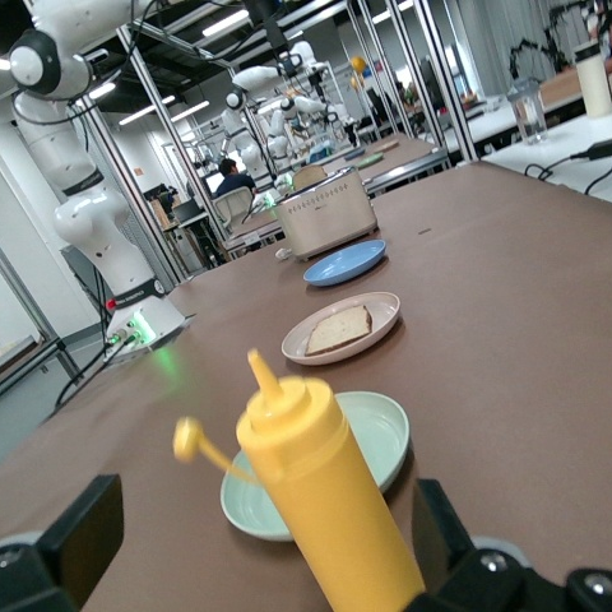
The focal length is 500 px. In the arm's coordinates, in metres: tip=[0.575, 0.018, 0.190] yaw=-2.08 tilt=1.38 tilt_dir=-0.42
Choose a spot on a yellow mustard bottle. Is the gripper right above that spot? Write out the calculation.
Yellow mustard bottle: at (295, 436)
Where the gripper would land: below the picture
Offset right in the picture ~ -0.010 m
Offset up in the picture ~ 0.090 m
Picture right, in the arm's axes = (cos(yaw), sin(yaw)) = (cos(-2.08), sin(-2.08)) = (-0.487, -0.873)
Picture up, in the arm's axes = (-sin(yaw), cos(yaw)) = (0.873, -0.487)
Move = offset right * picture right + offset up * picture up = -0.010 * (-0.487, -0.873) + 0.090 * (0.873, -0.487) = (0.083, -0.035) m
Goal = tip + move = (0.575, 0.018) + (0.083, -0.035) = (0.658, -0.017) m
Length of the move = sqrt(0.083**2 + (-0.035)**2) = 0.090 m
Lined up (within 0.02 m)? 0.090 >= 0.02, so no
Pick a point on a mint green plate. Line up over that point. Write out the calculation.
Mint green plate: at (376, 420)
Where the gripper would land: below the picture
Offset right in the picture ~ 0.013 m
Offset up in the picture ~ 0.313 m
Picture right, in the arm's axes = (cos(yaw), sin(yaw)) = (cos(-2.08), sin(-2.08)) = (-0.487, -0.873)
Picture up, in the arm's axes = (-sin(yaw), cos(yaw)) = (0.873, -0.487)
Move = offset right * picture right + offset up * picture up = 0.013 * (-0.487, -0.873) + 0.313 * (0.873, -0.487) = (0.267, -0.164) m
Goal = tip + move = (0.575, 0.018) + (0.267, -0.164) = (0.842, -0.146) m
Length of the move = sqrt(0.267**2 + (-0.164)**2) = 0.313 m
Lined up already (within 0.02 m)? 0.313 >= 0.02, so no
